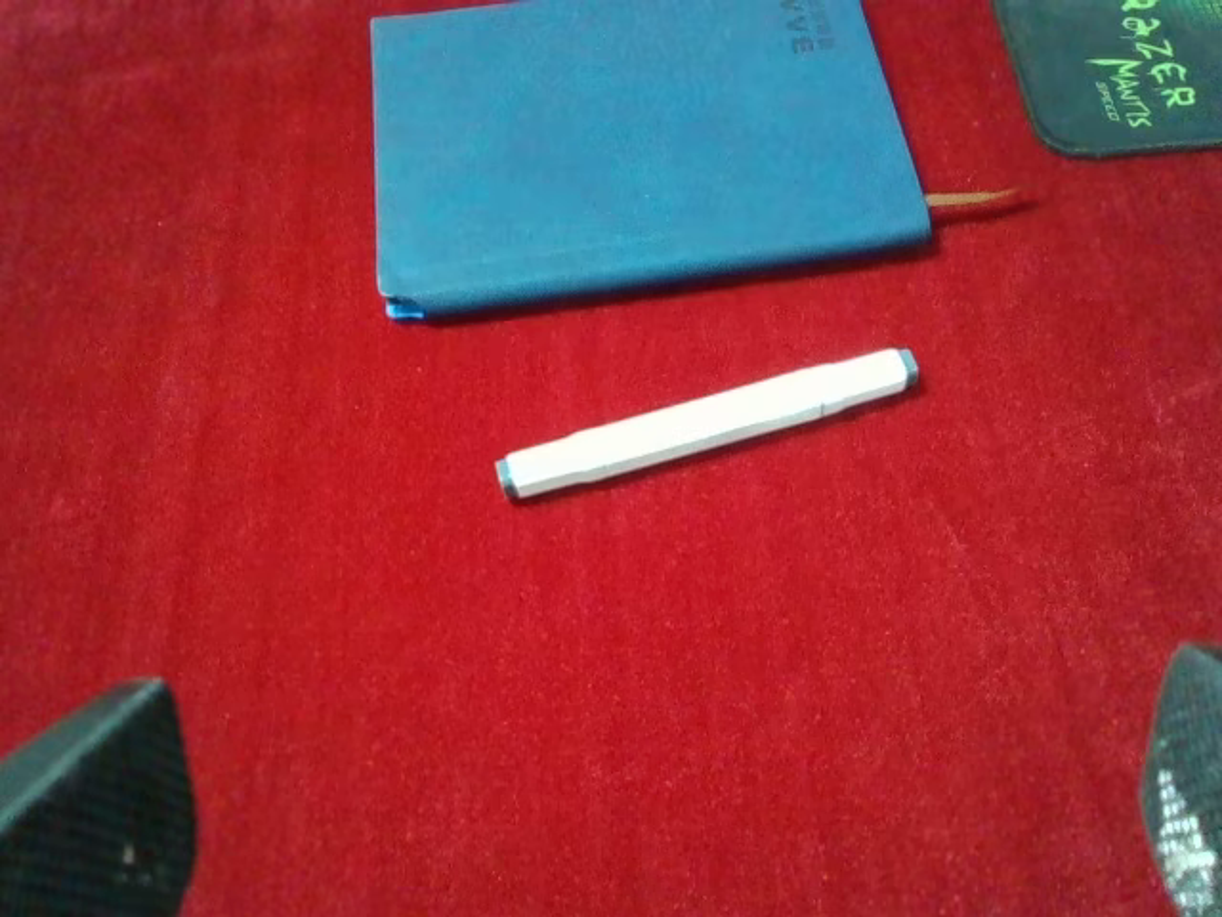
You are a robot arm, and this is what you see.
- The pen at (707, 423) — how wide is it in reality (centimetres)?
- roughly 1.9 centimetres
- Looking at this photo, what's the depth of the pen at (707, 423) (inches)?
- It's 15.8 inches away.
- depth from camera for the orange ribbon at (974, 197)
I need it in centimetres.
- Its depth is about 44.6 centimetres.
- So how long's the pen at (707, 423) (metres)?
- Roughly 0.152 metres.
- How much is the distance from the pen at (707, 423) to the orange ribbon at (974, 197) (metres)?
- My estimate is 0.144 metres.
